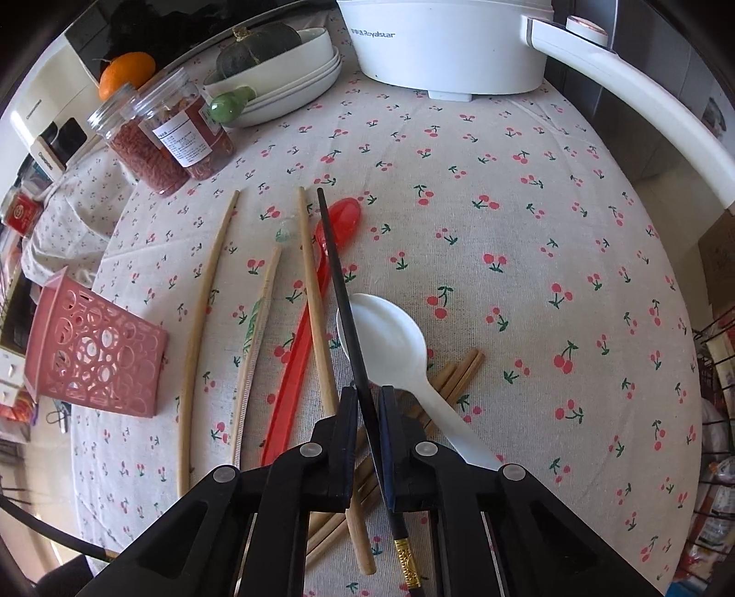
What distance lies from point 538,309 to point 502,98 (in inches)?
9.15

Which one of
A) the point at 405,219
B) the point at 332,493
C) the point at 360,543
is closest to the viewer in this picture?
the point at 332,493

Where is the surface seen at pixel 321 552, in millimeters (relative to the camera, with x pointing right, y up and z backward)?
(-24, -117, -108)

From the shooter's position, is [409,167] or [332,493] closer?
[332,493]

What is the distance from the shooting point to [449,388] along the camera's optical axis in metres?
0.126

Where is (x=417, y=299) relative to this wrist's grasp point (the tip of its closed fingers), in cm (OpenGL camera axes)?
(2.4, 4.9, -1.8)

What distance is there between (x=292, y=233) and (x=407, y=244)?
0.076 meters

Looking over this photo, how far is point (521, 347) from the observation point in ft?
0.419

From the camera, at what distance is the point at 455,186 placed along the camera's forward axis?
16.7 centimetres

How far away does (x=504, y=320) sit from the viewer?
0.440 feet

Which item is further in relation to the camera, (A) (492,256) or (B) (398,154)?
(B) (398,154)

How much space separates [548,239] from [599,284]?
0.043m

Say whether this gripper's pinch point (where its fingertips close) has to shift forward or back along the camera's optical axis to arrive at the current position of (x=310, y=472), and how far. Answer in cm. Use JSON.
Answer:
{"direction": "back", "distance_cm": 5.7}

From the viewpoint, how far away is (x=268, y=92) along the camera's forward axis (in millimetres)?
190

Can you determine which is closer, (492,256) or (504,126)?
(492,256)

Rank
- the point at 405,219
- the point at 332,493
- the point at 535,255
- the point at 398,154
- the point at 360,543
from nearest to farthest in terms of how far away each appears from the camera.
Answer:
the point at 332,493
the point at 360,543
the point at 535,255
the point at 405,219
the point at 398,154

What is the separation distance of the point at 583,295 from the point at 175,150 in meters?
0.341

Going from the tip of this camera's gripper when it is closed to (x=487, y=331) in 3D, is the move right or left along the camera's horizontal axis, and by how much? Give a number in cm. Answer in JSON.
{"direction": "right", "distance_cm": 5.8}

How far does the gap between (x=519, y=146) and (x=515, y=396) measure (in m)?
0.190

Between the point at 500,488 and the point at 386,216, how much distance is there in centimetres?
15.7

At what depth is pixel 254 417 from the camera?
0.141 meters

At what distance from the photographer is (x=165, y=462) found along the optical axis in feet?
0.461

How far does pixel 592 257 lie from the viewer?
13.3 centimetres

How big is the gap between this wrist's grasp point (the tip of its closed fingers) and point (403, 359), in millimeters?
24

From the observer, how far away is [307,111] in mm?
230

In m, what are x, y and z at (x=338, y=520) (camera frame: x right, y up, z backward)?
(-0.015, -0.095, -0.112)

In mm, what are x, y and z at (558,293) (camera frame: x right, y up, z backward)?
(105, 17, -132)
